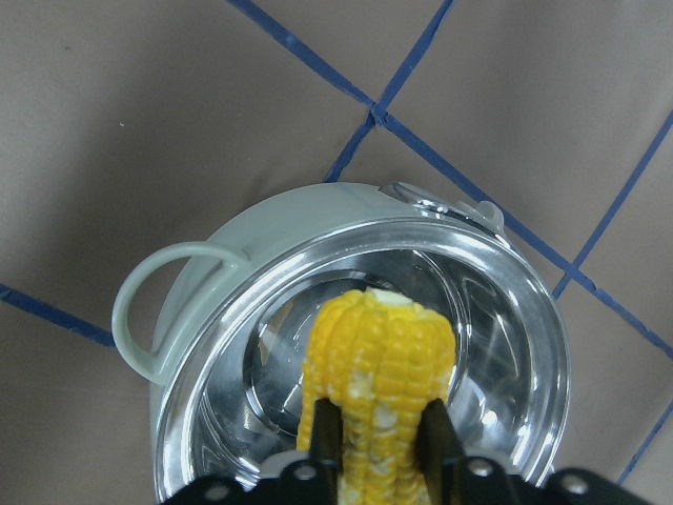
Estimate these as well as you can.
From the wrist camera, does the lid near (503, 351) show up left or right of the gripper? right
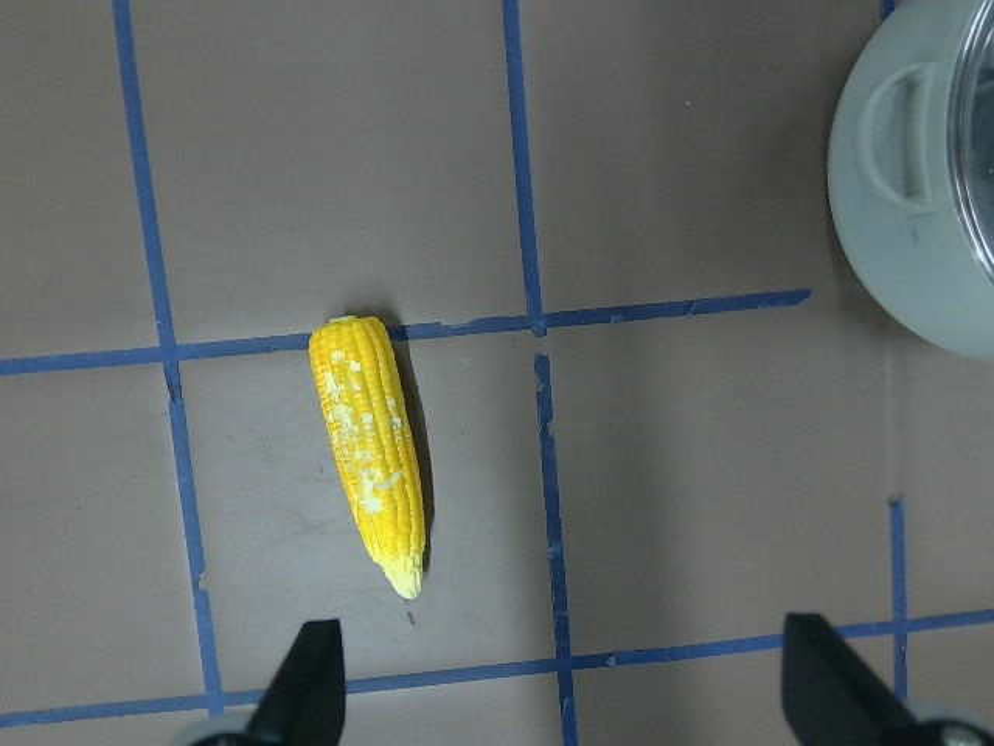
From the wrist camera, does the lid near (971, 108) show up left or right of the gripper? right
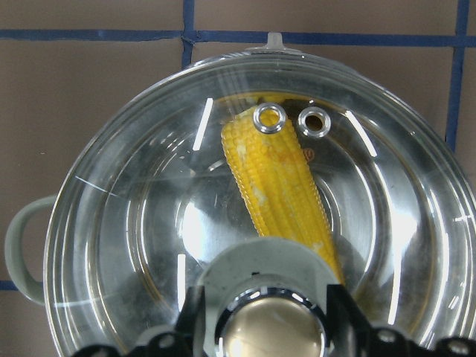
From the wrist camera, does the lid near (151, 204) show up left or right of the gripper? left
